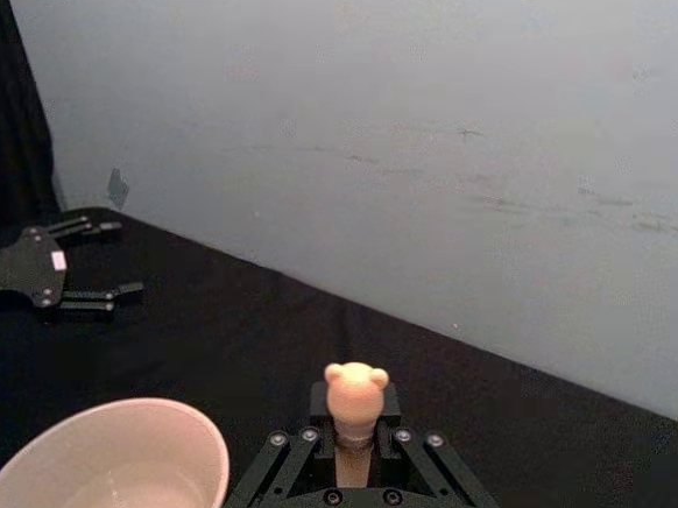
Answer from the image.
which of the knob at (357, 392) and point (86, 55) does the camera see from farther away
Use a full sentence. Between the knob at (357, 392) and point (86, 55), the object deeper in the scene is point (86, 55).
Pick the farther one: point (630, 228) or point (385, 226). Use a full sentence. Comparing how far point (630, 228) and point (385, 226) are from the camera, the farther is point (385, 226).
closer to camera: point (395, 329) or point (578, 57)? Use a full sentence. Of the two, point (395, 329) and point (578, 57), the one nearest the camera is point (578, 57).
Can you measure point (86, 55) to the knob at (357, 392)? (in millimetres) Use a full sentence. Between point (86, 55) and the knob at (357, 392), the distance is 771 millimetres.
